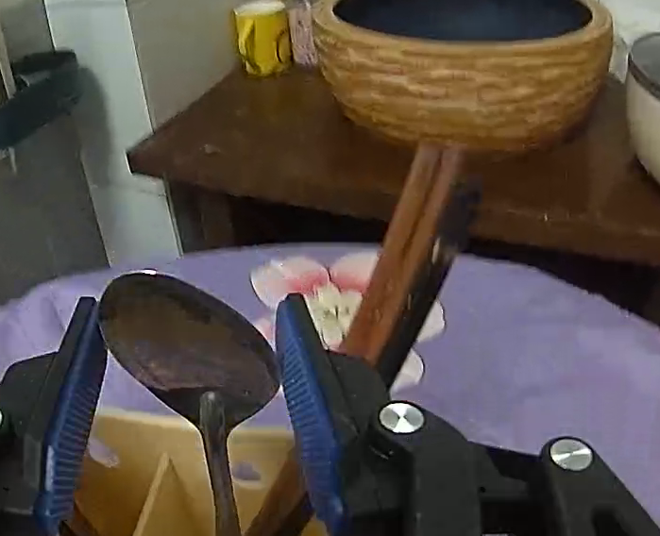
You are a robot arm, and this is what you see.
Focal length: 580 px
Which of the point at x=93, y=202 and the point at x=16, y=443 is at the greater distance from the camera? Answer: point at x=93, y=202
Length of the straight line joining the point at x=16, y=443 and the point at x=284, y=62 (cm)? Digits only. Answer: 89.1
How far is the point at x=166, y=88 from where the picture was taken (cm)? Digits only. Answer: 76.1
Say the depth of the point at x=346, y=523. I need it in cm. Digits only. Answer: 7.1
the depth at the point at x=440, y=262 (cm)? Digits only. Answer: 16.4
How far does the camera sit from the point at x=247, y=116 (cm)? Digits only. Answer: 76.6
